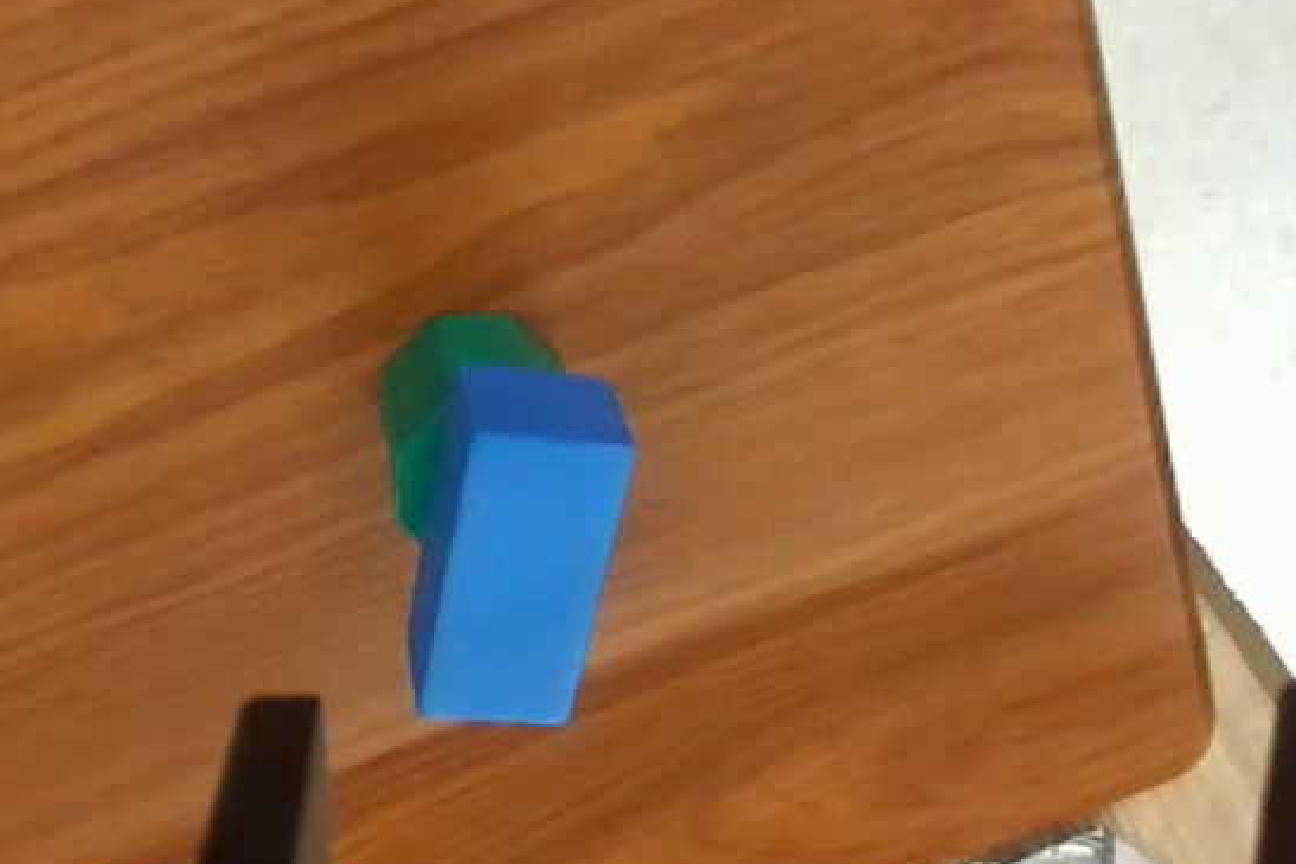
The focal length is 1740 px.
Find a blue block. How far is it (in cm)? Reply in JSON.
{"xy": [536, 465], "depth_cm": 29.6}
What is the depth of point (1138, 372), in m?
0.380
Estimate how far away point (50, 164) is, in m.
0.332
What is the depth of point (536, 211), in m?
0.347
